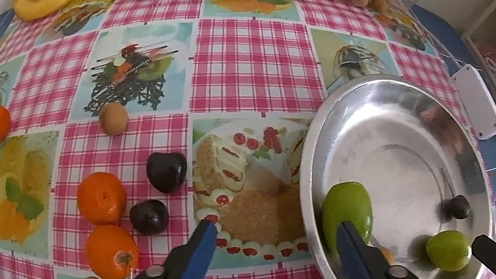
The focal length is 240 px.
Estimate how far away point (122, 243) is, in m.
0.114
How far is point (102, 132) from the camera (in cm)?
15.9
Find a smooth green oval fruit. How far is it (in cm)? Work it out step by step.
Pixel: (346, 201)
Endpoints: (321, 222), (372, 214)
Size in the image = √((372 - 321)² + (222 - 214)²) = 52 px
Real size ≈ 3.4 cm
Distance = focal length · real size / size in the image = 240 · 3.4 / 52 = 15.7 cm
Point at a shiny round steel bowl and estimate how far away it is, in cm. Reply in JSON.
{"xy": [381, 133], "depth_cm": 21.2}
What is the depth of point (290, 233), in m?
0.164
